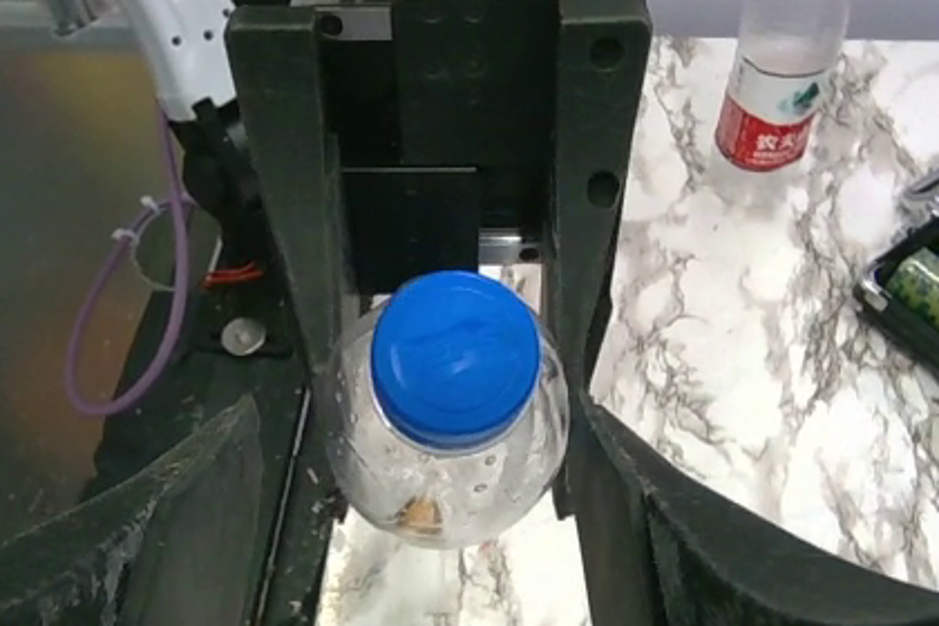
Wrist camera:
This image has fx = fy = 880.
Q1. Suppose a robot labels objects in order along a horizontal pass, and the blue cap at 457,338 gets a later label than the red-capped bottle at 794,10. Did it start at the right or left?
A1. right

Q2. With a close-up lens at one fixed working distance, which of the blue cap at 457,338 or the red-capped bottle at 794,10 would take less scanning to image completely?
A2. the blue cap

Q3. Which of the red-capped bottle at 794,10 or the blue cap at 457,338 could the wrist camera touch with a shorter straight move?
A3. the blue cap

Q4. Which would use up less space in a suitcase: the blue cap at 457,338 or the red-capped bottle at 794,10?
A4. the blue cap

Q5. Which side of the red-capped bottle at 794,10, right or left, should a spoon go if it must sit between the red-capped bottle at 794,10 and the blue cap at 457,338 in the picture?
A5. left

